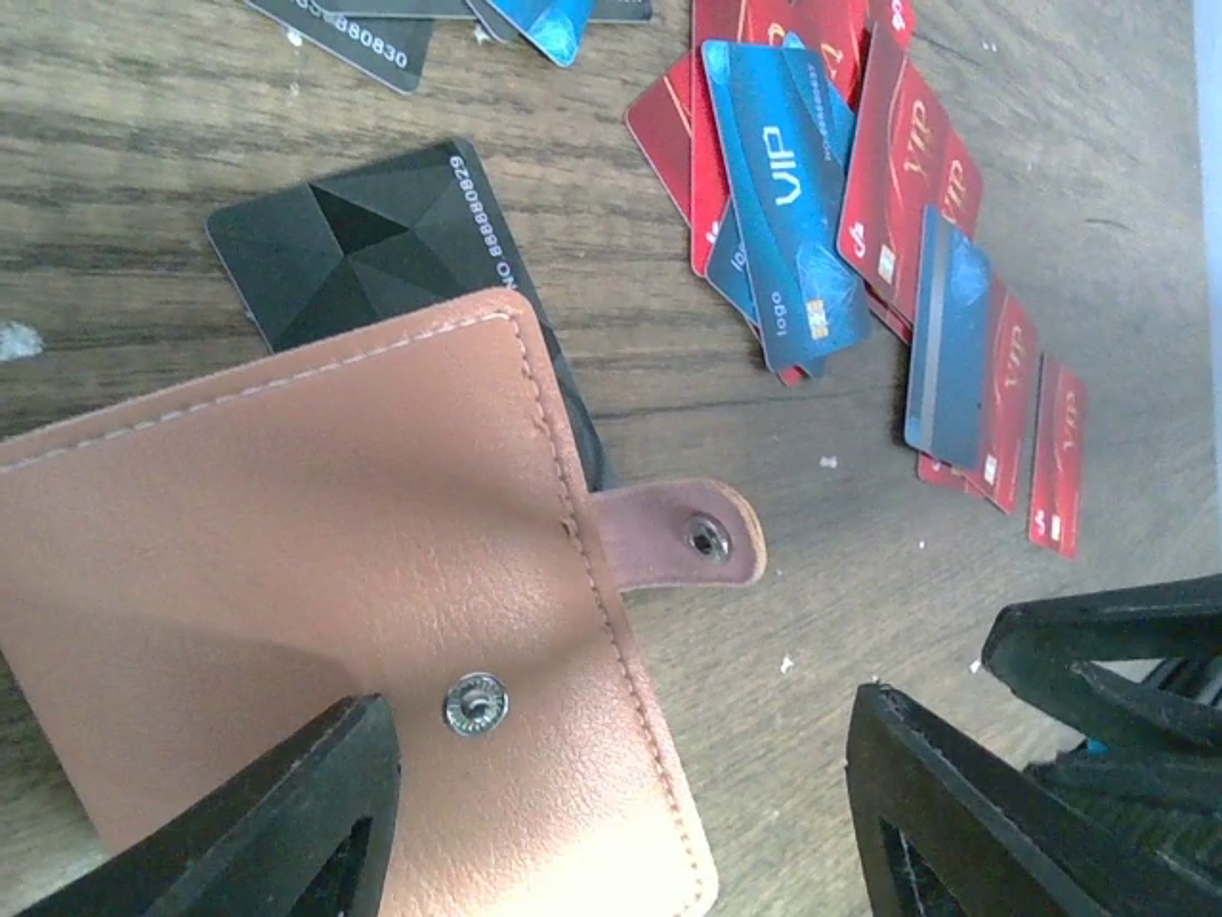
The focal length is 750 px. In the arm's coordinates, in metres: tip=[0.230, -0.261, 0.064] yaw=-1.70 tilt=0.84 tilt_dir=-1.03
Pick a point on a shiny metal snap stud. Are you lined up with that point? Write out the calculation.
Shiny metal snap stud: pixel (478, 702)
Where the gripper would land, going straight down: (549, 711)
Error right in the picture ≈ -0.010 m
Error up in the picture ≈ 0.003 m
Picture right, in the arm's axes = (cos(yaw), sin(yaw)) = (cos(-1.70), sin(-1.70)) = (-0.129, -0.992)
Picture up, in the arm's axes = (-sin(yaw), cos(yaw)) = (0.992, -0.129)
Move = error right × picture right + error up × picture up = -0.010 × (-0.129, -0.992) + 0.003 × (0.992, -0.129) = (0.004, 0.010) m
Target = tip + move = (0.230, -0.261) + (0.004, 0.010) = (0.234, -0.251) m
Length of the move = √(0.004² + 0.010²) = 0.011 m
Lined up (within 0.02 m)? 0.011 < 0.02, so yes
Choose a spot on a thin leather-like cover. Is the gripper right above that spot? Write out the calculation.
Thin leather-like cover: pixel (249, 545)
Where the gripper would land, going straight down: (549, 711)
Error right in the picture ≈ -0.038 m
Error up in the picture ≈ 0.025 m
Picture right, in the arm's axes = (cos(yaw), sin(yaw)) = (cos(-1.70), sin(-1.70)) = (-0.129, -0.992)
Picture up, in the arm's axes = (-sin(yaw), cos(yaw)) = (0.992, -0.129)
Move = error right × picture right + error up × picture up = -0.038 × (-0.129, -0.992) + 0.025 × (0.992, -0.129) = (0.030, 0.034) m
Target = tip + move = (0.230, -0.261) + (0.030, 0.034) = (0.260, -0.227) m
Length of the move = √(0.030² + 0.034²) = 0.045 m
Lined up (within 0.02 m)? 0.045 ≥ 0.02, so no
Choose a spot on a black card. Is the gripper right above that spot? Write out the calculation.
Black card: pixel (329, 256)
Where the gripper would land, going straight down: (549, 711)
Error right in the picture ≈ -0.018 m
Error up in the picture ≈ 0.072 m
Picture right, in the arm's axes = (cos(yaw), sin(yaw)) = (cos(-1.70), sin(-1.70)) = (-0.129, -0.992)
Picture up, in the arm's axes = (-sin(yaw), cos(yaw)) = (0.992, -0.129)
Move = error right × picture right + error up × picture up = -0.018 × (-0.129, -0.992) + 0.072 × (0.992, -0.129) = (0.074, 0.009) m
Target = tip + move = (0.230, -0.261) + (0.074, 0.009) = (0.304, -0.252) m
Length of the move = √(0.074² + 0.009²) = 0.075 m
Lined up (within 0.02 m)? 0.075 ≥ 0.02, so no
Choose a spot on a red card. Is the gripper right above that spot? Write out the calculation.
Red card: pixel (1062, 392)
Where the gripper would land, going straight down: (549, 711)
Error right in the picture ≈ 0.314 m
Error up in the picture ≈ 0.077 m
Picture right, in the arm's axes = (cos(yaw), sin(yaw)) = (cos(-1.70), sin(-1.70)) = (-0.129, -0.992)
Picture up, in the arm's axes = (-sin(yaw), cos(yaw)) = (0.992, -0.129)
Move = error right × picture right + error up × picture up = 0.314 × (-0.129, -0.992) + 0.077 × (0.992, -0.129) = (0.036, -0.321) m
Target = tip + move = (0.230, -0.261) + (0.036, -0.321) = (0.266, -0.582) m
Length of the move = √(0.036² + (-0.321)²) = 0.323 m
Lined up (within 0.02 m)? 0.323 ≥ 0.02, so no
